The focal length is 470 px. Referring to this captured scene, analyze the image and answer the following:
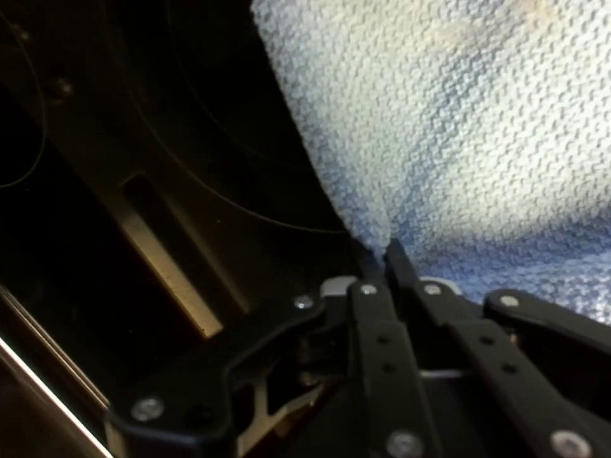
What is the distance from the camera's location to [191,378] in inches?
3.70

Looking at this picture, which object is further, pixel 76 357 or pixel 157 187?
pixel 157 187

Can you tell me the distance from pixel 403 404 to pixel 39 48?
55.3 centimetres

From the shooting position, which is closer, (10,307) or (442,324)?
(442,324)

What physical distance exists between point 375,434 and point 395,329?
0.04 meters

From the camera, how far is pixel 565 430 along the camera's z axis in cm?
7.2

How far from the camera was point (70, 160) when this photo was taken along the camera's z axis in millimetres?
479

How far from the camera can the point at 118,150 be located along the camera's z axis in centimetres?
53.8

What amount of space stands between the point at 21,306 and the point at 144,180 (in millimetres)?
200

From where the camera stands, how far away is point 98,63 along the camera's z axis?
54.5cm

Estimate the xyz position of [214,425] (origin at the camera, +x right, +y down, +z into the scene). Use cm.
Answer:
(-1.7, 3.7, 8.7)

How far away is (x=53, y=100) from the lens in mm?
486

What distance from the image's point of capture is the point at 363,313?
0.12 meters

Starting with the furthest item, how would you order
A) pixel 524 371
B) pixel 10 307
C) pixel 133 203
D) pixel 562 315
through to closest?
pixel 133 203 > pixel 10 307 > pixel 562 315 > pixel 524 371

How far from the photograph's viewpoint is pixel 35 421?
0.42 meters

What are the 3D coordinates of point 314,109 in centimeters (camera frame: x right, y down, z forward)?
(0.3, -4.2, 16.6)

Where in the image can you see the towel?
[494,127]
